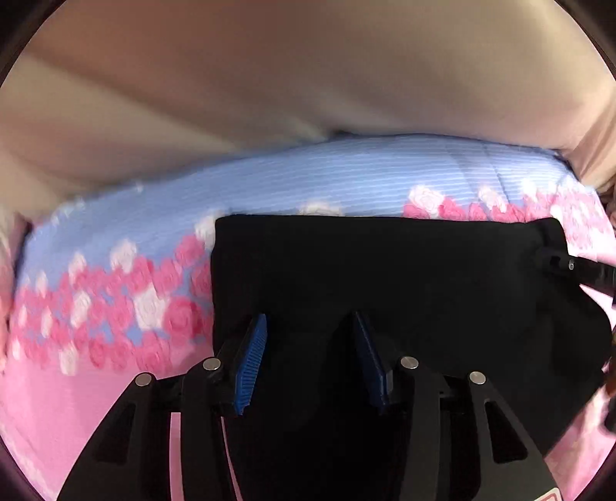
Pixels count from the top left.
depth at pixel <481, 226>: 16.1 centimeters.
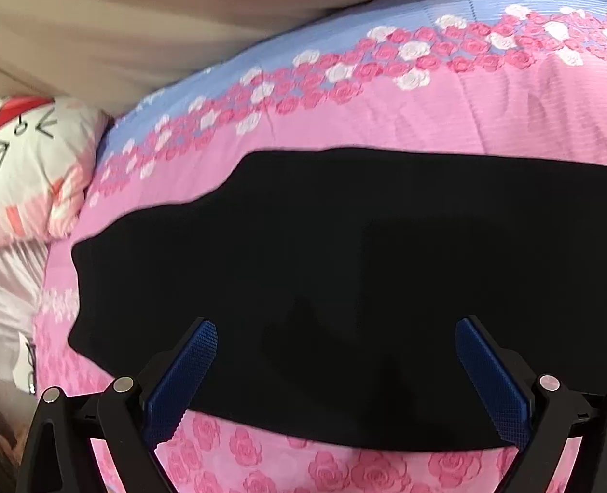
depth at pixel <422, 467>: 13.2 centimeters.
